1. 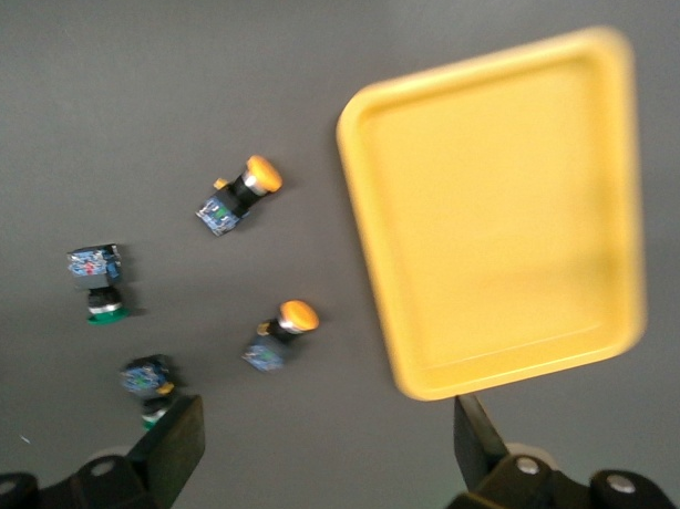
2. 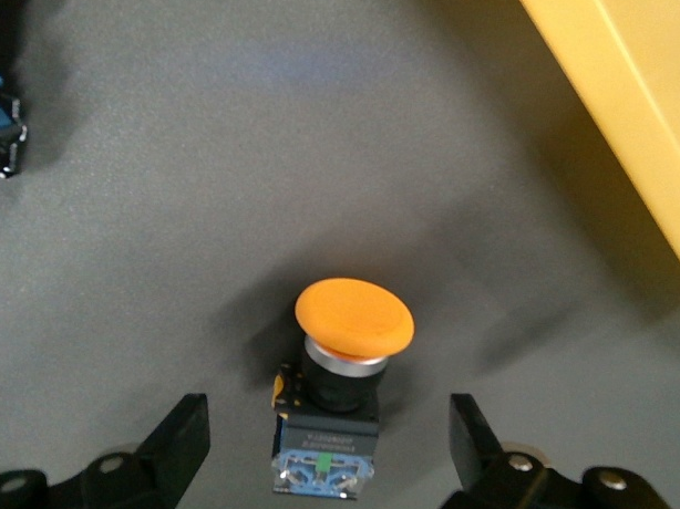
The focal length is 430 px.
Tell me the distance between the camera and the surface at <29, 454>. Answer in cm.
17.3 cm
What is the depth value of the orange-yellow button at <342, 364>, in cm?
13.2 cm
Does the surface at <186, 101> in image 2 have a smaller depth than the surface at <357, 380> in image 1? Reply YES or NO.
YES
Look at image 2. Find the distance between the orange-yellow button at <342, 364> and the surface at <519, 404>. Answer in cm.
9.9 cm
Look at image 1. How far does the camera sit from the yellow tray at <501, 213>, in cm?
44.3 cm
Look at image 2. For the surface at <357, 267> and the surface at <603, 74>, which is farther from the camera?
the surface at <357, 267>
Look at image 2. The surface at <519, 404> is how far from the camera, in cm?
18.4 cm
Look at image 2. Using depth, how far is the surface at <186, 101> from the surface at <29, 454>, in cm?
15.6 cm
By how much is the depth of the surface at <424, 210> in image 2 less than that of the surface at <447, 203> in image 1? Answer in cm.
29.2 cm
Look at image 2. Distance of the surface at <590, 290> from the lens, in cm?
16.4 cm
